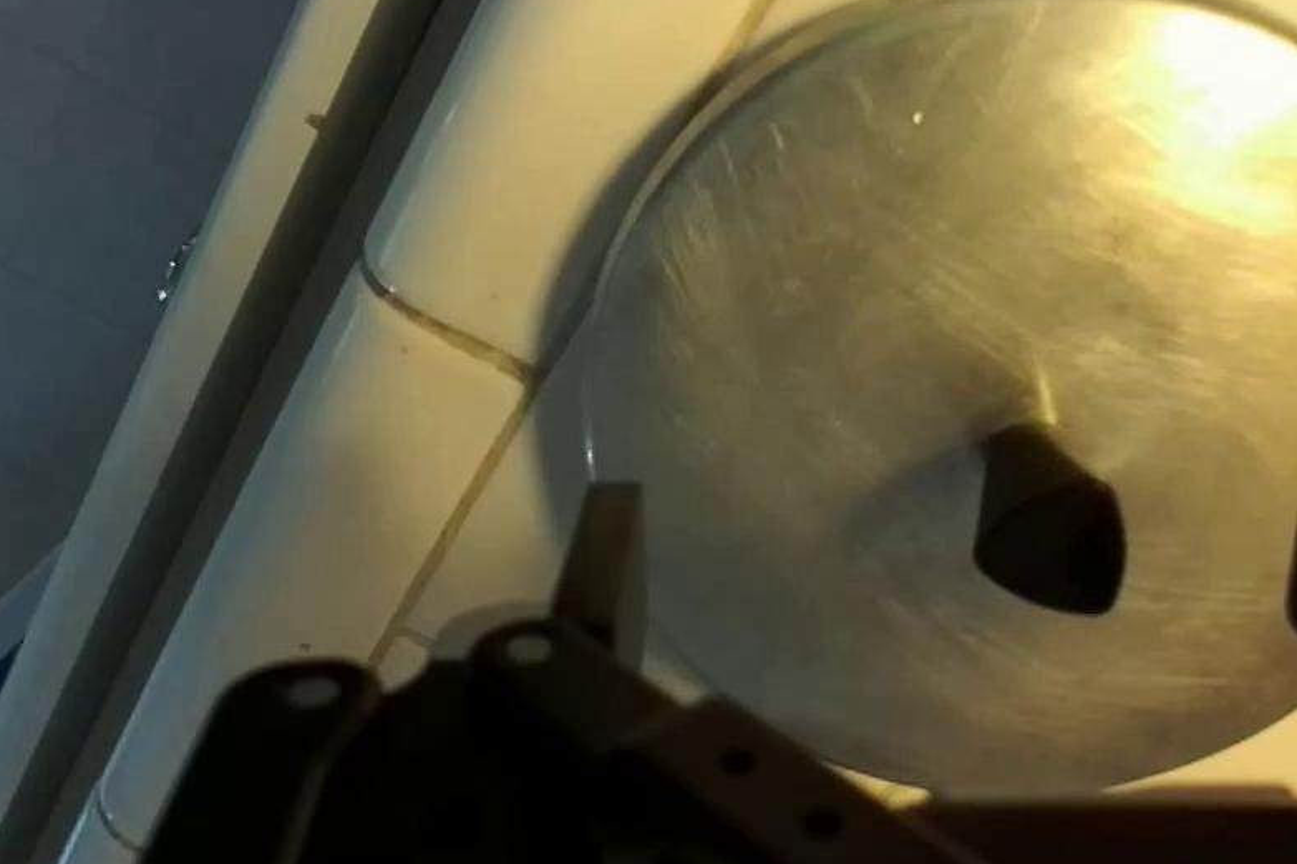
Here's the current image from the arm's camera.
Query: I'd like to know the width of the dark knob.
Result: 2.1 centimeters or so.
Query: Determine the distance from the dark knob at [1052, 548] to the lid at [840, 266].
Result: approx 5.6 centimeters
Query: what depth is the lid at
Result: Estimated at 19.7 centimeters.
